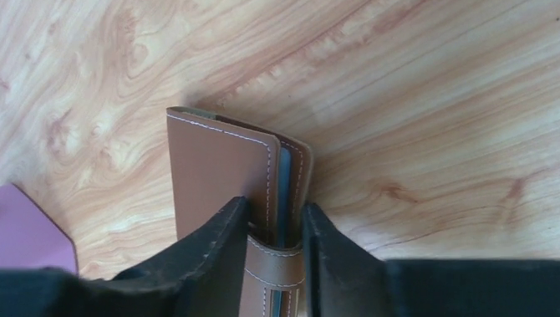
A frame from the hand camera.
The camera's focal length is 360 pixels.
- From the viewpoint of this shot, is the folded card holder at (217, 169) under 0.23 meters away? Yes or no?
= Yes.
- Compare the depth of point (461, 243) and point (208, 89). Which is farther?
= point (208, 89)
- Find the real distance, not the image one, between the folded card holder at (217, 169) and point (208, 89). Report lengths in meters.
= 0.041
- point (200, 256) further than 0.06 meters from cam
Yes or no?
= Yes.
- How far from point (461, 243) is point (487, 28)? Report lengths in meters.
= 0.072
